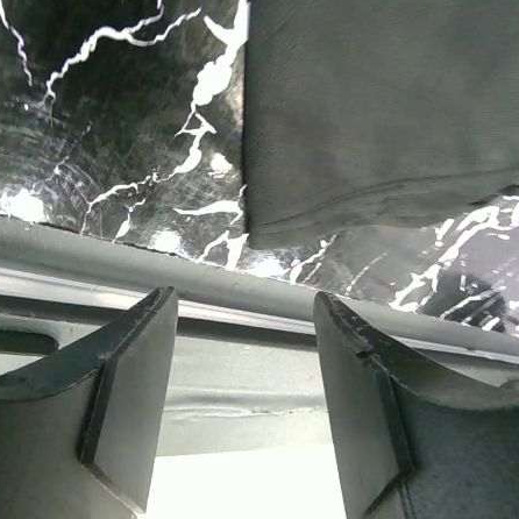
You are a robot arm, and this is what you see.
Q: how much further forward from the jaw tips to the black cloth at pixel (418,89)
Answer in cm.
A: 5.0 cm ahead.
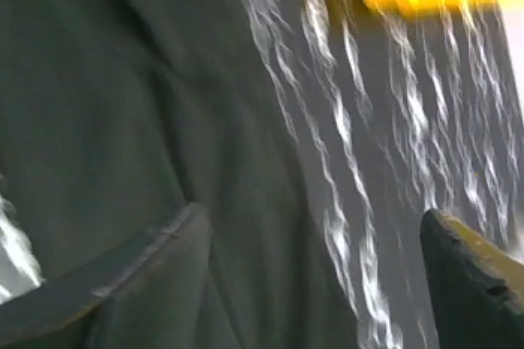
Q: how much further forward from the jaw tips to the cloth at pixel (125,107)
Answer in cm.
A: 18.6 cm ahead.
